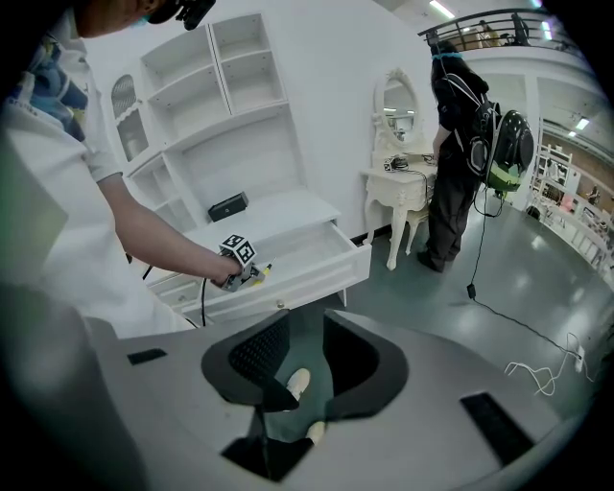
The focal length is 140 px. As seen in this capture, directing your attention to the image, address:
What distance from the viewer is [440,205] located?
0.736 m

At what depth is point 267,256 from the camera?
2.109ft

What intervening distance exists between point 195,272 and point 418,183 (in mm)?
1160

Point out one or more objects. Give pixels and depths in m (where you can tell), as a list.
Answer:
- white dressing table (403, 183): 0.751 m
- backpack (479, 153)

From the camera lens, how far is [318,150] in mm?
916

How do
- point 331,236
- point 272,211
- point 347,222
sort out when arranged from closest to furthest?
point 331,236 → point 272,211 → point 347,222

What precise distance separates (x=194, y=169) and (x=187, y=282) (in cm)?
72.3

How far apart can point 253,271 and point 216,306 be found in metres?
0.155

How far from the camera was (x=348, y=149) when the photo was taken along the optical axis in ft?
3.171

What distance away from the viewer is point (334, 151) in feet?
3.119

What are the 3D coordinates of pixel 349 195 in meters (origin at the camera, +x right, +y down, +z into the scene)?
(0.348, -0.393, 1.167)

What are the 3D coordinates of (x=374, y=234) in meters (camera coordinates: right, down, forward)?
(0.700, -0.078, 1.456)

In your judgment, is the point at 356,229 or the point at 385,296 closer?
the point at 385,296

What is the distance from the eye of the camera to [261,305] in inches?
15.44

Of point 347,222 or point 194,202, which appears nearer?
point 194,202

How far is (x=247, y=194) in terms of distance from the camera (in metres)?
0.939

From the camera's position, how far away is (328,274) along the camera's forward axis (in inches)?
16.07

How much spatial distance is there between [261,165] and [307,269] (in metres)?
0.821
